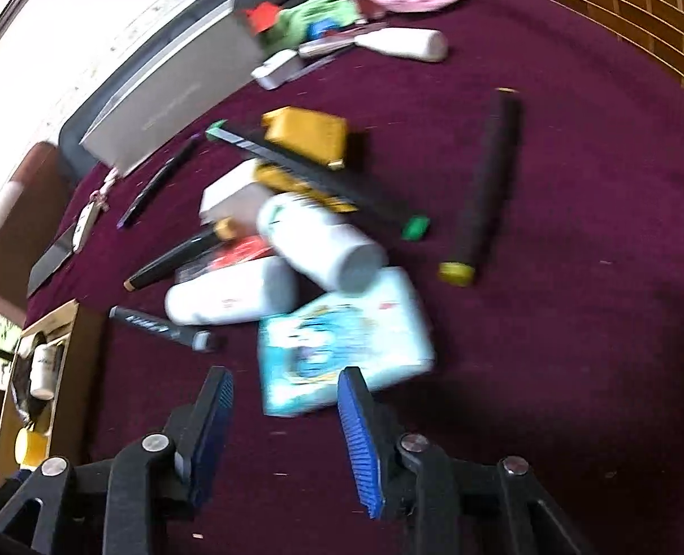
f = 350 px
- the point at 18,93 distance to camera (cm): 102.0
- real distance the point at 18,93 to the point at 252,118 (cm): 186.0
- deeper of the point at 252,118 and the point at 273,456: point at 252,118
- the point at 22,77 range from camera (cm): 97.1
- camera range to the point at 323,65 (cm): 33.6
